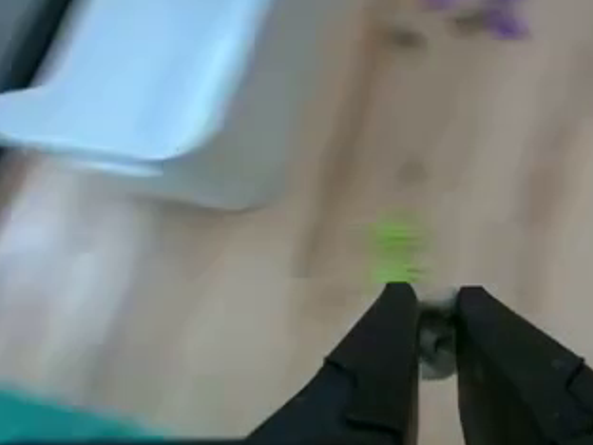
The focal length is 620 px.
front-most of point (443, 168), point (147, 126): Point (443, 168)
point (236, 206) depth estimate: 33.7 centimeters
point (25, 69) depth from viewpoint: 44.2 centimeters
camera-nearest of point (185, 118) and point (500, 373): Point (500, 373)
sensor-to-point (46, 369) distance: 36.1 centimeters
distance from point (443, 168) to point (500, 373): 25.1 centimeters
